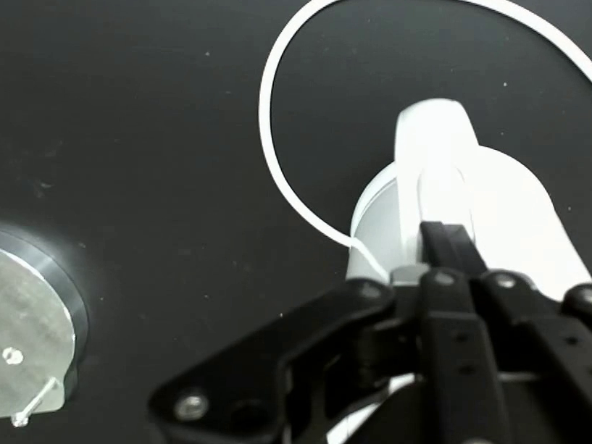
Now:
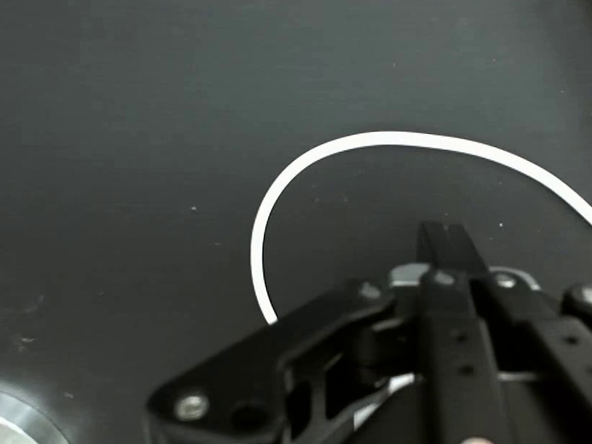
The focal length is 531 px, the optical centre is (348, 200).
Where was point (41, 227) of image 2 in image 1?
[62, 68]
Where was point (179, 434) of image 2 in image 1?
on the gripper
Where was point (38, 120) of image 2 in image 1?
out of view
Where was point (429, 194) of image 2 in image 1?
[435, 48]
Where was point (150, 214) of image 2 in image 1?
[165, 58]
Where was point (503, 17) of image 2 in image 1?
out of view
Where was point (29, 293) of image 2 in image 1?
[49, 137]
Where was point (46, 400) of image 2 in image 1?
[62, 249]
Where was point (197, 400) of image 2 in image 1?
on the gripper
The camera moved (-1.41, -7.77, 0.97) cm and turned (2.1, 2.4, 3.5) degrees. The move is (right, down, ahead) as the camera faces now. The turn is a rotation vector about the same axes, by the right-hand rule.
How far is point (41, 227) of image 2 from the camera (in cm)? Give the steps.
In image 1: (62, 68)
Lens distortion: small
Without the rotation = (62, 68) rotated by (-2.1, -2.4, -3.5) degrees = (28, 104)
Shift in y = 104 - 227 = -123 px
Pixels from centre = 104 - 200 = -96 px
Depth = (focal length * move down - pixels from centre * move ahead) / shift = (531 * (-7.77) - (-96) * 0.97) / (-123) = (-4125.87 - (-93.12)) / (-123) = -4032.75 / (-123) = 32.8 cm
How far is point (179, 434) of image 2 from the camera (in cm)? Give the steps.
In image 1: it moves with the camera, so can't triangulate
Depth by eye: about 8.0 cm
